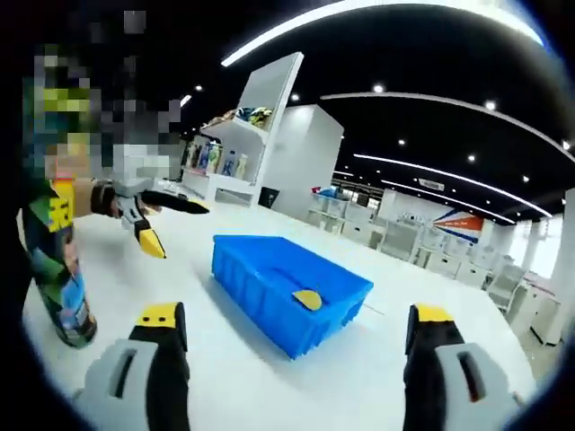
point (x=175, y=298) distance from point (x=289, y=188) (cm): 274.3
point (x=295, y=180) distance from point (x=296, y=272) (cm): 264.7
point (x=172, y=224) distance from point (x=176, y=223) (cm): 2.8
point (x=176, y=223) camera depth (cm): 50.8
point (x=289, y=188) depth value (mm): 2894
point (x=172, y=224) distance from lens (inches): 18.9
